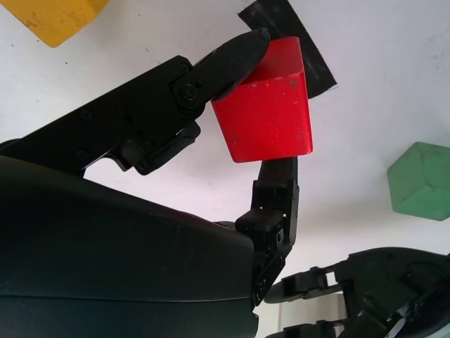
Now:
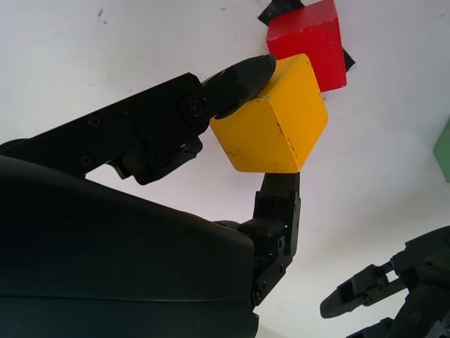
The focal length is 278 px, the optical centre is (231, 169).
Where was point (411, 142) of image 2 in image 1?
[371, 160]
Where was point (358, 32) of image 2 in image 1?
[347, 54]
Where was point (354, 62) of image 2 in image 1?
[335, 83]
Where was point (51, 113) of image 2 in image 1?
out of view
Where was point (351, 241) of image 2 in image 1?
[297, 226]
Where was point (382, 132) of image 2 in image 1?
[346, 148]
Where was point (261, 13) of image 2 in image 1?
[243, 10]
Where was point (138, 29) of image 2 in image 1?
out of view
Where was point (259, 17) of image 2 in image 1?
[239, 14]
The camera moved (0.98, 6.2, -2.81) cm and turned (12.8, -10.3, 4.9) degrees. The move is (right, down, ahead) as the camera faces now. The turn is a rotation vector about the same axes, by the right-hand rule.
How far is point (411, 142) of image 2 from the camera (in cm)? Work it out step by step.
In image 1: (371, 160)
Lens distortion: small
Without the rotation = (371, 160) rotated by (-12.8, 10.3, -4.9) degrees = (445, 210)
Disparity in y = 210 - 142 = 68 px
Pixels from centre = 210 - 169 = 41 px
Depth = (focal length * move down - pixels from centre * move ahead) / disparity = (278 * 6.2 - 41 * (-2.81)) / 68 = (1723.6 - (-115.21)) / 68 = 1838.81 / 68 = 27.0 cm
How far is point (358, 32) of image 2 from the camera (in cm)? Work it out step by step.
In image 1: (347, 54)
Lens distortion: small
Without the rotation = (347, 54) rotated by (-12.8, 10.3, -4.9) degrees = (392, 103)
Disparity in y = 103 - 32 = 71 px
Pixels from centre = 103 - 169 = -66 px
Depth = (focal length * move down - pixels from centre * move ahead) / disparity = (278 * 6.2 - (-66) * (-2.81)) / 71 = (1723.6 - 185.46) / 71 = 1538.14 / 71 = 21.7 cm
